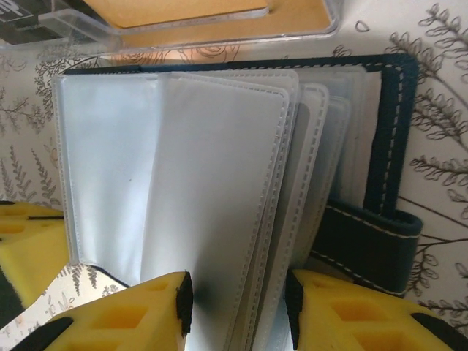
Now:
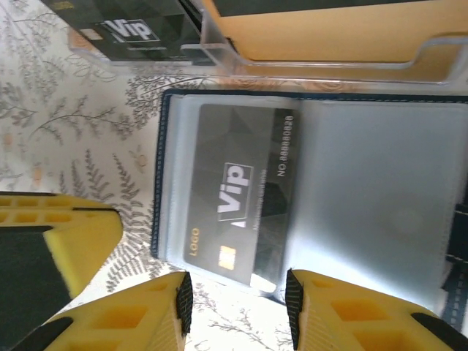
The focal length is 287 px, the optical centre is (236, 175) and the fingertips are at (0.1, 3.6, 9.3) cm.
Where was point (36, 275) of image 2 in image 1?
out of view
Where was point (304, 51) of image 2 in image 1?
[163, 9]
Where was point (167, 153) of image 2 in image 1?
[60, 145]
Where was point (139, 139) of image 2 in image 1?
[50, 131]
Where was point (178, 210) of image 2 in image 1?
[79, 207]
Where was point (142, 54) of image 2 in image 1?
[31, 34]
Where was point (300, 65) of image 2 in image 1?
[167, 28]
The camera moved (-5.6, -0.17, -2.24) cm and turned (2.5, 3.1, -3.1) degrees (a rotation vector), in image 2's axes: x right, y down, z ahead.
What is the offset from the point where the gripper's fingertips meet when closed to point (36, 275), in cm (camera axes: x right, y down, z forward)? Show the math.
Match in image 1: out of view, so can't triangulate
Depth by eye ≈ 11.6 cm
Right of the camera = (x − centre x) × depth ÷ focal length = (36 − 236) × 11.6 ÷ 287 = -8.1 cm
Down from the camera = (y − centre y) × depth ÷ focal length = (275 − 175) × 11.6 ÷ 287 = 4.0 cm
Offset = (right, down, depth) − fingertips = (-8.1, 4.0, 11.6) − (0.1, 3.6, 9.3) = (-8.2, 0.4, 2.3) cm
Between the fingers? no
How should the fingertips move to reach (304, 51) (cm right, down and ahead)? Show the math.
Match in image 1: (163, 9)
Lens distortion: small
Corrected for the turn = (163, 9) rotated by (-2.5, -3.1, 3.1) degrees = (157, 19)
Shift in x = 157 − 304 = -147 px
Pixels from centre = 157 − 236 = -79 px
Depth = (focal length × move right − pixels from centre × move ahead) ÷ shift = (287 × (-5.6) − (-79) × (-2.24)) ÷ (-147) = (-1607.2 − 176.96) ÷ (-147) = -1784.16 ÷ (-147) = 12.1 cm
Right of the camera = (x − centre x) × depth ÷ focal length = (304 − 236) × 12.1 ÷ 287 = 2.9 cm
Down from the camera = (y − centre y) × depth ÷ focal length = (51 − 175) × 12.1 ÷ 287 = -5.2 cm
Offset = (right, down, depth) − fingertips = (2.9, -5.2, 12.1) − (0.1, 3.6, 9.3) = (2.8, -8.8, 2.8) cm
Between the fingers? no
